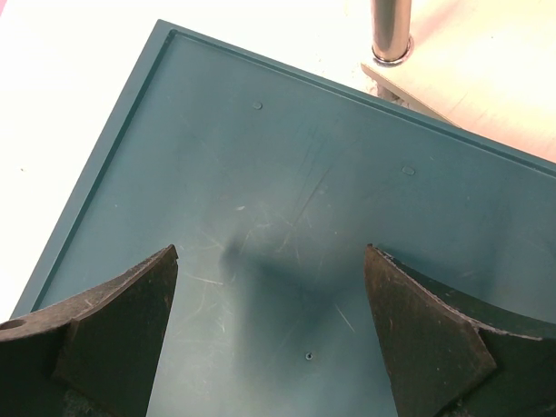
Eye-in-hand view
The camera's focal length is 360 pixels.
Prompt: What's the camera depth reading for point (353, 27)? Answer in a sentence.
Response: From where the picture was taken, point (353, 27) is about 34 centimeters away.

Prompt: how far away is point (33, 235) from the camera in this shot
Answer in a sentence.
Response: The distance from the camera to point (33, 235) comes out to 43 centimeters.

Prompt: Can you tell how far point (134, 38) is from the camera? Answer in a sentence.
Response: The image puts point (134, 38) at a depth of 42 centimeters.

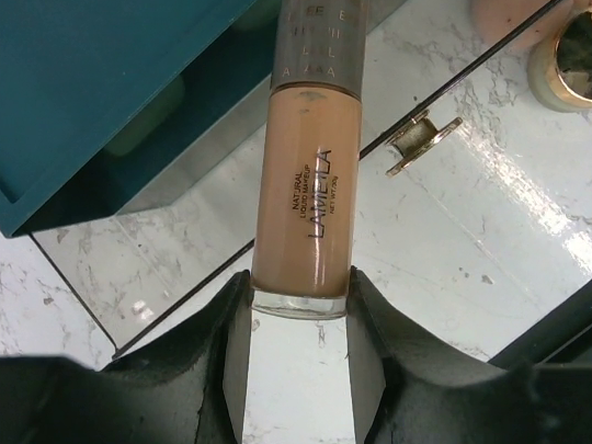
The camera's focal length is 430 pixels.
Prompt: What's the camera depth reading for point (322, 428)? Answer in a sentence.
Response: From where the picture was taken, point (322, 428) is about 35 centimeters away.

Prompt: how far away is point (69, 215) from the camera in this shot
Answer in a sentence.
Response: The distance from the camera to point (69, 215) comes out to 23 centimeters.

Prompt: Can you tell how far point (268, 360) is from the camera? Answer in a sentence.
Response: The image puts point (268, 360) at a depth of 35 centimeters.

